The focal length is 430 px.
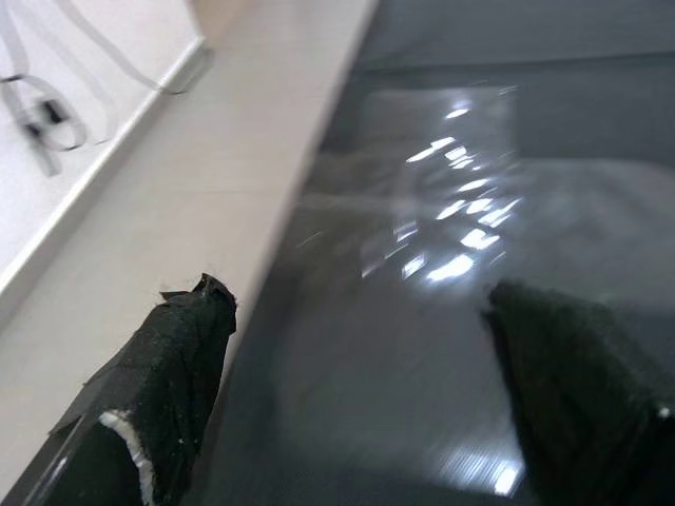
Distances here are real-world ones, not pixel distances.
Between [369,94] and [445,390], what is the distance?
173 mm

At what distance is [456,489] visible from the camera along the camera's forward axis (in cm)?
9.8

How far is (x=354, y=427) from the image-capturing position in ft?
0.369

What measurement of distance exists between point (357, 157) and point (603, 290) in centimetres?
11.3

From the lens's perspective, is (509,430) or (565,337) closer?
(565,337)

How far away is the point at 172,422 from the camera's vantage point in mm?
69

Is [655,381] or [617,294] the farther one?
[617,294]

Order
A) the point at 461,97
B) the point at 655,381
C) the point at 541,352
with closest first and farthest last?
the point at 655,381
the point at 541,352
the point at 461,97

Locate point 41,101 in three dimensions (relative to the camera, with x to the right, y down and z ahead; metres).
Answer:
(-0.709, -0.356, 1.009)

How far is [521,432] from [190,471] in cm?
7.5

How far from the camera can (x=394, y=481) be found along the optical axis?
0.102 meters

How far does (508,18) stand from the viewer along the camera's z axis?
0.896 ft

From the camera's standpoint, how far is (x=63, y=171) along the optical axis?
3.528 feet

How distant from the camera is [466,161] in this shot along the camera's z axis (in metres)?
0.185

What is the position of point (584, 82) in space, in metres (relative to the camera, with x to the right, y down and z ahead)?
(0.122, -0.085, 0.214)

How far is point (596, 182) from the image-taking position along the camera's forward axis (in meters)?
0.165

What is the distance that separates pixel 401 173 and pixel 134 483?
15.2 centimetres

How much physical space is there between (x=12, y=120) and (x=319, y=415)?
1148mm

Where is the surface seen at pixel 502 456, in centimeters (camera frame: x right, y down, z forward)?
(3.8, 4.8, 10.0)

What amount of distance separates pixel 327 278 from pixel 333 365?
3.4 centimetres

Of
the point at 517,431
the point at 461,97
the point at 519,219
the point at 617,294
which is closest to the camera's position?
the point at 517,431

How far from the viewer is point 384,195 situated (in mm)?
177

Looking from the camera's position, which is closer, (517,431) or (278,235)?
(517,431)
